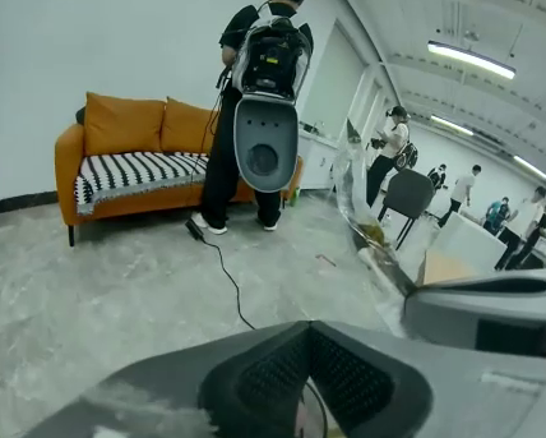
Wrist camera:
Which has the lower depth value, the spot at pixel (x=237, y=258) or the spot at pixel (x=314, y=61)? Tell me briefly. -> The spot at pixel (x=237, y=258) is the nearer one.
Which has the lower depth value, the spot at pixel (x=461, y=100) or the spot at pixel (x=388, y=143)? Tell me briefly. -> The spot at pixel (x=388, y=143) is the nearer one.
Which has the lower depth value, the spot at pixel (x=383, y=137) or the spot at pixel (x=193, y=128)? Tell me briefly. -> The spot at pixel (x=193, y=128) is the nearer one.
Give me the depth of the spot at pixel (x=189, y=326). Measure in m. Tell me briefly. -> Maybe 0.65 metres.
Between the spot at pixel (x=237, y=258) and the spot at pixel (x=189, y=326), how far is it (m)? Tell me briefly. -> Straight line: 0.48 metres.
